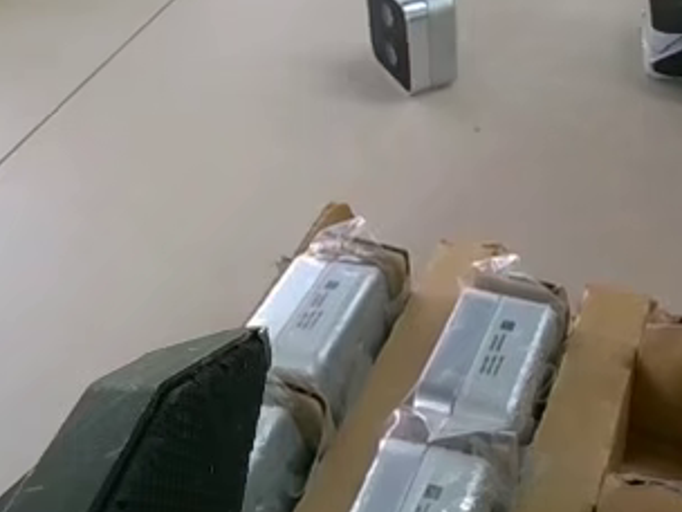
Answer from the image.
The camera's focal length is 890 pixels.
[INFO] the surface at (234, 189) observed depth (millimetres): 322
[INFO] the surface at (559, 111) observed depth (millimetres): 338
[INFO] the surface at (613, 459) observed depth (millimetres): 181
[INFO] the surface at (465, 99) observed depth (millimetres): 350
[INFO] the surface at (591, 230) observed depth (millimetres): 287
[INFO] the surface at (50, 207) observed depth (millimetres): 324
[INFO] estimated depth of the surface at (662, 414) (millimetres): 204
